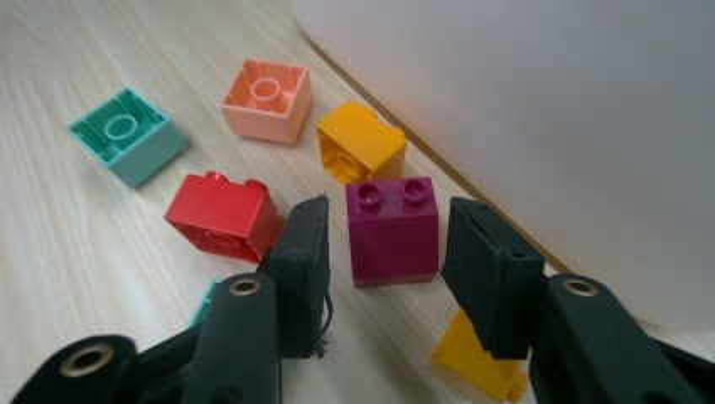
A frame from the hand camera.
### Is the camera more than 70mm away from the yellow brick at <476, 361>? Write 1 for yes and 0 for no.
1

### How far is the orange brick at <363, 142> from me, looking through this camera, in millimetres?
139mm

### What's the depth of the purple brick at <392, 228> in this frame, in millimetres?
122mm

